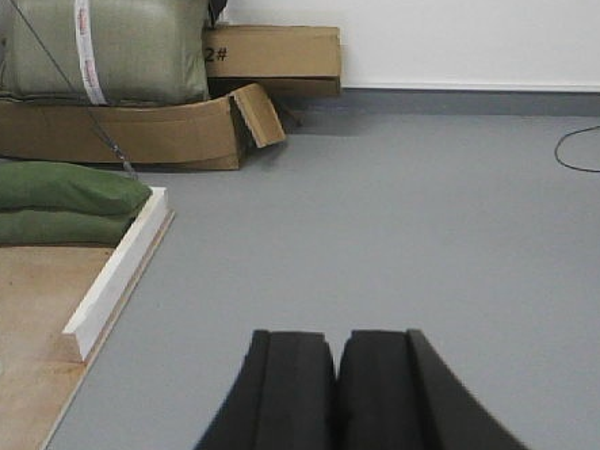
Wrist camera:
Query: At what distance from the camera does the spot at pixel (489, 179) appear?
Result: Approximately 218.2 centimeters.
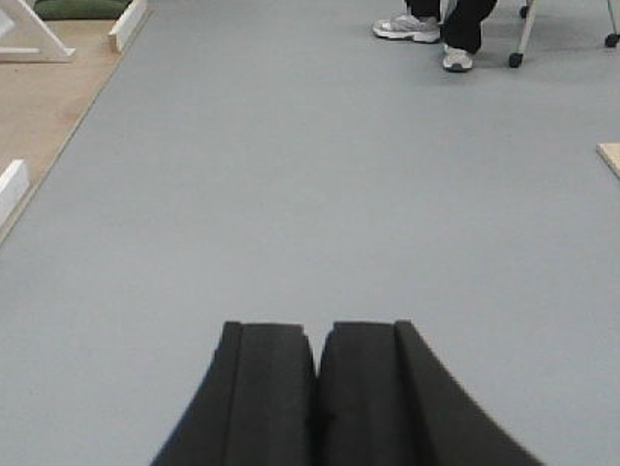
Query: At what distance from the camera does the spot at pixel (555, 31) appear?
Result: Approximately 318.4 centimeters.
